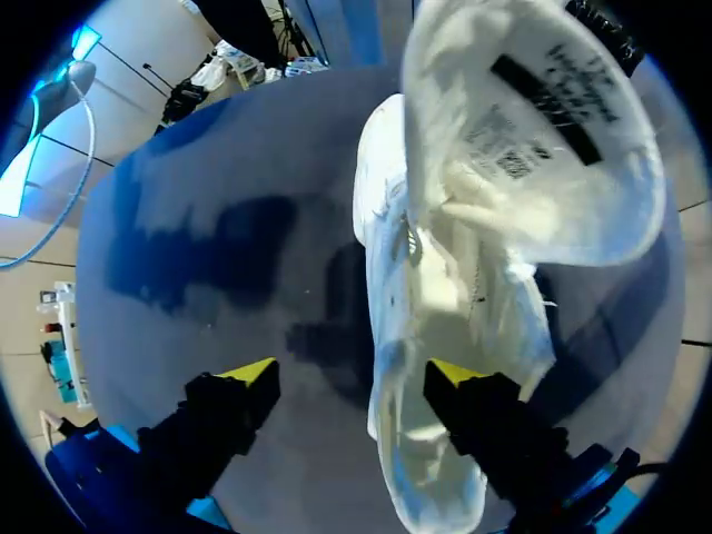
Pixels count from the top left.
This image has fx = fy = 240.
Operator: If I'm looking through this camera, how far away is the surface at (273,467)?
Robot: around 18.7 cm
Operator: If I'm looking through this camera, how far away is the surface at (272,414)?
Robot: around 19.1 cm
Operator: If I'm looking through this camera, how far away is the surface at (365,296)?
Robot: around 18.4 cm
